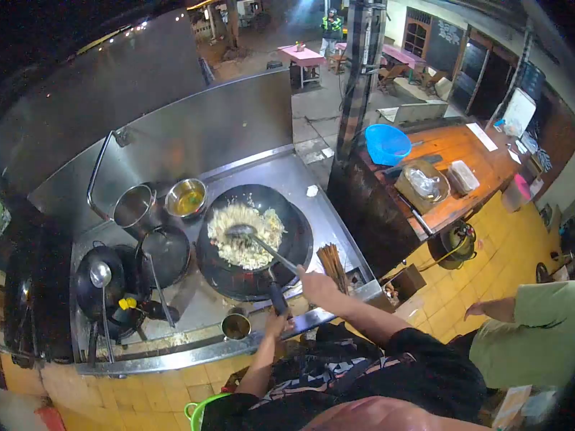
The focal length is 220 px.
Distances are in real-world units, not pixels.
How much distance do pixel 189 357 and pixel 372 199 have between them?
100.5 centimetres

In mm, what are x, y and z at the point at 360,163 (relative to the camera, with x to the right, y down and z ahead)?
(346, -240, 985)

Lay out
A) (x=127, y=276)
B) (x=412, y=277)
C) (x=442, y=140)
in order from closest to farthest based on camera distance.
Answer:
(x=127, y=276), (x=442, y=140), (x=412, y=277)

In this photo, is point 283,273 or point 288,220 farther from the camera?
point 288,220

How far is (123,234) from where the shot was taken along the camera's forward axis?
81.9 cm

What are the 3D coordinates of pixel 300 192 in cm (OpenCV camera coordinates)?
(6.1, -10.7, 103.2)

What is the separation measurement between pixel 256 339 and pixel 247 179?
0.738 m

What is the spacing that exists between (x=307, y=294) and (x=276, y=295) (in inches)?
6.84

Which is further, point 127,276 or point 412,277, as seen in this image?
point 412,277

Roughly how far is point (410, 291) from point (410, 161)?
0.924 m

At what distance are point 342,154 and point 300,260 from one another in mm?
561

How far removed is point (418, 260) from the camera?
57.50 inches

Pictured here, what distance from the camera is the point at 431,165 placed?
88.5cm

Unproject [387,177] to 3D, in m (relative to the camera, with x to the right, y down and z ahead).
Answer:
(0.437, -0.164, 0.887)

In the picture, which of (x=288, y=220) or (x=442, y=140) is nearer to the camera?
(x=288, y=220)

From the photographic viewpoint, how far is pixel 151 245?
33.64 inches

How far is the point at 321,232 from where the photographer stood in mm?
920

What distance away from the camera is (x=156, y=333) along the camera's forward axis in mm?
692

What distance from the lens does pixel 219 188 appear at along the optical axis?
106.2 cm

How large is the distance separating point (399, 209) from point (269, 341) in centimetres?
71.4

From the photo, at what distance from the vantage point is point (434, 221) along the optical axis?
2.556 feet

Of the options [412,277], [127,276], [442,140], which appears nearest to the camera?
[127,276]

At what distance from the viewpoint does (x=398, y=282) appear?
1.346 m
